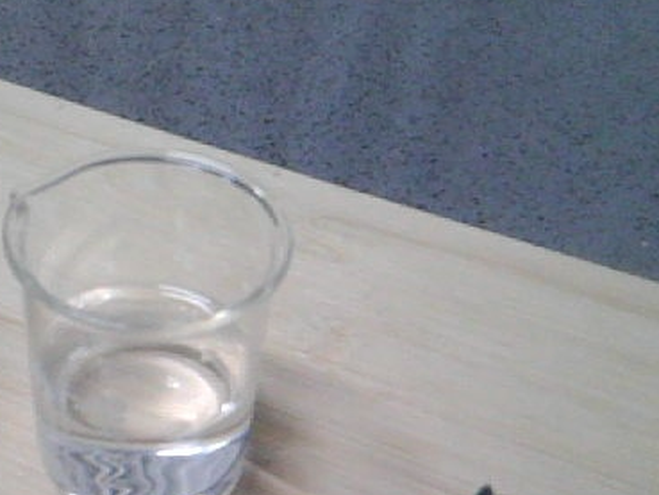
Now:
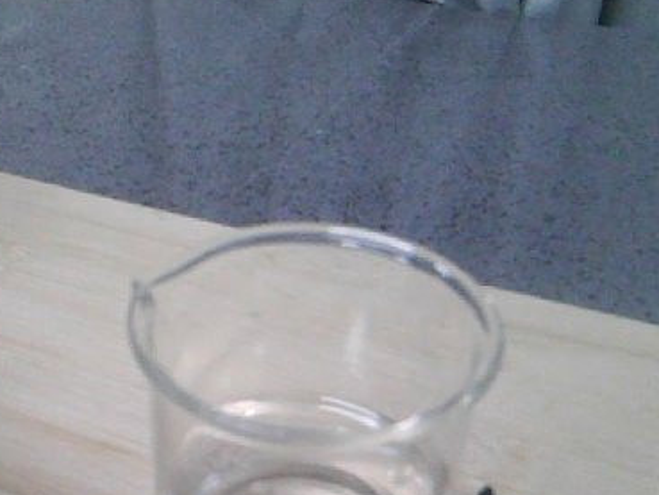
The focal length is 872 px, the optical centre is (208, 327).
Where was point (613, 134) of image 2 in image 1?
[487, 39]
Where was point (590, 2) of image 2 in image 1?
out of view
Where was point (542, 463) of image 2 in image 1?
[356, 340]
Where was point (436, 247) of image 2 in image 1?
[310, 143]
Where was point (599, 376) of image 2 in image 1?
[417, 269]
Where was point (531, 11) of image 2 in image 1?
out of view
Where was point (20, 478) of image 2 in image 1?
out of view
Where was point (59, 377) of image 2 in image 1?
out of view
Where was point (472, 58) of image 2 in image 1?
out of view
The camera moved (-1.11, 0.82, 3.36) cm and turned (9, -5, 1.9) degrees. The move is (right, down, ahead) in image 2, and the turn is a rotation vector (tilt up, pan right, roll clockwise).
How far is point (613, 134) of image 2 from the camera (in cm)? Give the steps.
Match in image 1: (487, 39)
Lens distortion: small
Corrected for the turn = (487, 39) rotated by (-9, 5, -1.9) degrees = (553, 168)
Shift in x = 553 − 613 = -60 px
Pixels from centre = 553 − 208 = 345 px
Depth = (focal length × move right − pixels from centre × move ahead) / shift = (872 × (-1.11) − 345 × 3.36) / (-60) = (-967.92 − 1159.2) / (-60) = -2127.12 / (-60) = 35.5 cm
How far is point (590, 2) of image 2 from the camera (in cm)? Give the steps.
Match in image 1: out of view, so can't triangulate
Estimated depth ≈ 47.3 cm
